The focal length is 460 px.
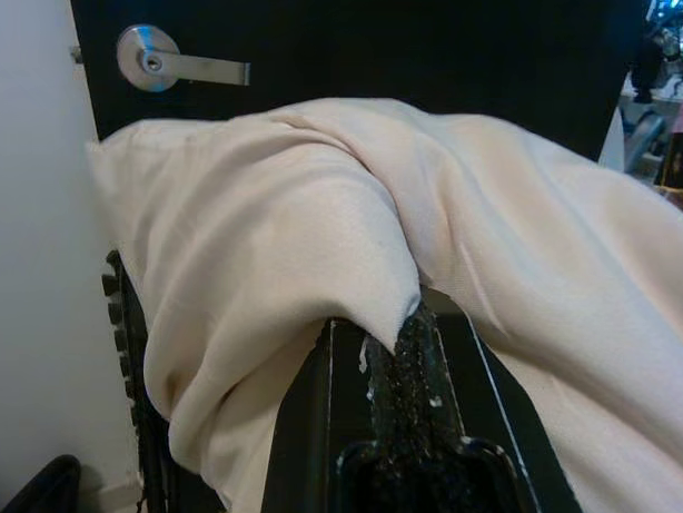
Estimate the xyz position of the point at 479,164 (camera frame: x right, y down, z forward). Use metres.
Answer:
(0.040, -0.026, 0.128)

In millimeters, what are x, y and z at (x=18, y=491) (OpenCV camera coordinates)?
(-608, 442, 835)

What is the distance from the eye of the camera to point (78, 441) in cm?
85.8

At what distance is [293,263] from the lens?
0.089 metres

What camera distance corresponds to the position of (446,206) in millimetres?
112

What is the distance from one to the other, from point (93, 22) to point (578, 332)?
1.891 ft

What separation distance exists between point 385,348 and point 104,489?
1104mm

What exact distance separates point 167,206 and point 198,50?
453 millimetres

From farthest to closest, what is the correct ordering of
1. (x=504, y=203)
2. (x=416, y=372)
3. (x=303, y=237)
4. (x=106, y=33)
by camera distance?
(x=106, y=33) → (x=504, y=203) → (x=303, y=237) → (x=416, y=372)

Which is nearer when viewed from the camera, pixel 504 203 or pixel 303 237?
pixel 303 237

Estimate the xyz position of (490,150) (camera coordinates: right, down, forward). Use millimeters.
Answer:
(44, -31, 133)

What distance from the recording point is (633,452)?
2.92 inches

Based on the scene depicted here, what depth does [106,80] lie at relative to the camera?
508 millimetres

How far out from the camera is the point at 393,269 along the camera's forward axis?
0.255ft

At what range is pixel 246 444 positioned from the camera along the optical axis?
0.113 meters

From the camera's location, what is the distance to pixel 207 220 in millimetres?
123

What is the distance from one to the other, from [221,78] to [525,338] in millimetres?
525

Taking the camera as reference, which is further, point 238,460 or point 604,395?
point 238,460

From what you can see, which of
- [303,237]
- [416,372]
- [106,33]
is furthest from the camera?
[106,33]

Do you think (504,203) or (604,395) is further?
(504,203)

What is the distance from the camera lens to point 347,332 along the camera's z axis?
74 millimetres
